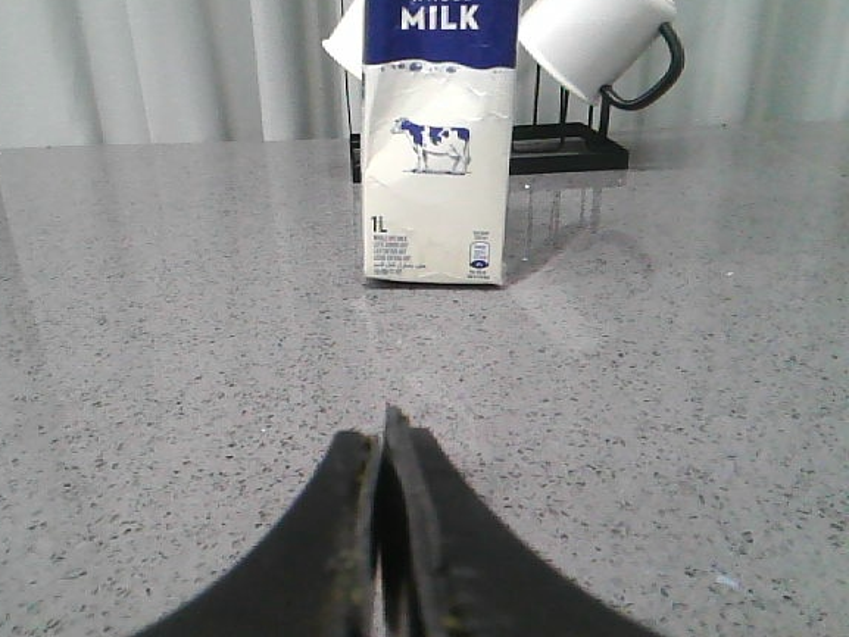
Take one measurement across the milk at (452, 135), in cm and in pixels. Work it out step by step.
Physical size ~ 7.1 cm
Edges: (363, 133), (510, 137)
Apparent size = sqrt((510 - 363)**2 + (137 - 133)**2) = 147 px
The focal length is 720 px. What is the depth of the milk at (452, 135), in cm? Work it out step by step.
Distance from the camera = focal length * physical size / apparent size = 720 * 7.1 / 147 = 34.8 cm
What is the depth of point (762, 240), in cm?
43.1
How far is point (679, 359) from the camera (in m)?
0.306
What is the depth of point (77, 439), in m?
0.271
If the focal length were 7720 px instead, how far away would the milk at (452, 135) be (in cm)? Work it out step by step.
Distance from the camera = focal length * physical size / apparent size = 7720 * 7.1 / 147 = 372.9 cm
